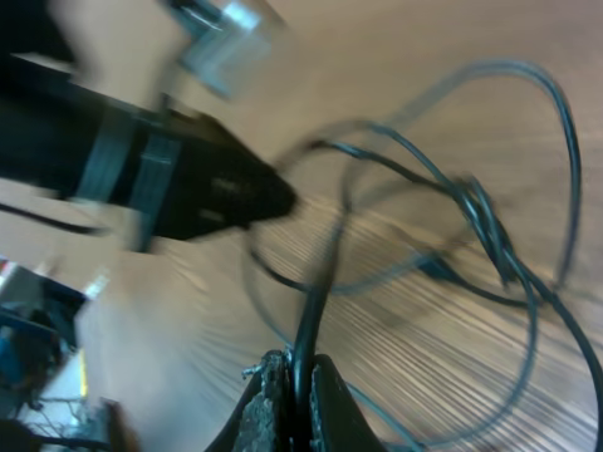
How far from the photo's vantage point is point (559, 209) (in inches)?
10.52

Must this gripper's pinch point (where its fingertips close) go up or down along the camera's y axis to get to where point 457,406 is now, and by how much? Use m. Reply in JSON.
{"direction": "down", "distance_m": 0.076}

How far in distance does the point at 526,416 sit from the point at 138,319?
1.897 ft

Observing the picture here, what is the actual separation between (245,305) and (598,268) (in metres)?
0.335

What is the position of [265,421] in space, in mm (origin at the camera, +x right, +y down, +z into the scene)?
(-5, 30, 62)

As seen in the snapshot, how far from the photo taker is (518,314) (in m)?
0.251

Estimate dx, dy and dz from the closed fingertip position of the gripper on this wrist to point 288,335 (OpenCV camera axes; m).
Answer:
(-0.014, 0.070, 0.292)

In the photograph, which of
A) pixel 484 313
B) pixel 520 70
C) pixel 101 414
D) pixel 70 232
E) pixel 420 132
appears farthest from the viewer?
pixel 70 232

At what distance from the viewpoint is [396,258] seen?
13.54 inches

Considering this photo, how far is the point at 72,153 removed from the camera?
196 mm

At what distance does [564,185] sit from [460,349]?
13.3 centimetres

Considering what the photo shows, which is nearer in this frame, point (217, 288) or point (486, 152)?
point (486, 152)

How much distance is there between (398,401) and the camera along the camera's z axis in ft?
0.902

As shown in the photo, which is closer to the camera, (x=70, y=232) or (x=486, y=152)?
(x=486, y=152)

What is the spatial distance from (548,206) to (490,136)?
0.094 meters

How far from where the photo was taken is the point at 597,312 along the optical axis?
0.221 meters

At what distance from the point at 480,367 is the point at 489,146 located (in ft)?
0.603

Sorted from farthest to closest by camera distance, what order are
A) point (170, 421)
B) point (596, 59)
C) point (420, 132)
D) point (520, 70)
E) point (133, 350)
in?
point (133, 350) → point (170, 421) → point (420, 132) → point (520, 70) → point (596, 59)

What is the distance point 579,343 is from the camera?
8.65 inches

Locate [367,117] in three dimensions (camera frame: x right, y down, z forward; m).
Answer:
(0.081, -0.133, 0.497)

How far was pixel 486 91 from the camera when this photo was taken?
374 millimetres

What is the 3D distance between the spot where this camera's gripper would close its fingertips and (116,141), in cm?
16.1

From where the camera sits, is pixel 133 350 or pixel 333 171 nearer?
pixel 333 171

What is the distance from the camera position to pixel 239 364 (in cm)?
41.6

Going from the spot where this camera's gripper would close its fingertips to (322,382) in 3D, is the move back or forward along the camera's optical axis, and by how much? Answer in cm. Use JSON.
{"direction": "back", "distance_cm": 1.9}

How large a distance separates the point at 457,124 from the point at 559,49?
9.9cm

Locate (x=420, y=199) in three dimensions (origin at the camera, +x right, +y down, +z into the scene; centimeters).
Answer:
(10.6, -2.4, 36.2)
